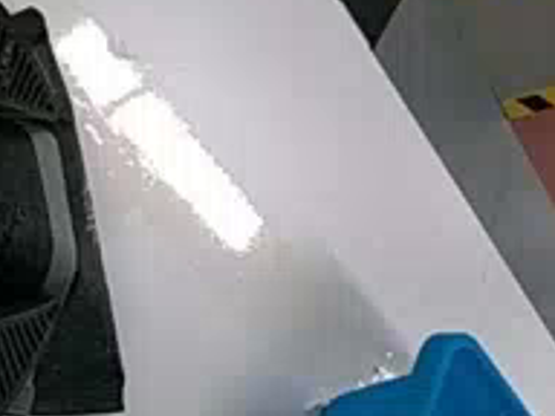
How distant is point [385, 10] from point [134, 70]? (Unit: m) Approximately 1.860 metres.
How distant is point [212, 154] from point [530, 241]? (Unit: m) Approximately 2.498 metres.
How distant is point [198, 351] from point [455, 174]? (Unit: m) Approximately 2.017 metres.
Tell me which of point [385, 10] and point [212, 154] sits nearer to the lens. Point [212, 154].
Under 3 metres from the camera, point [455, 174]? Yes.
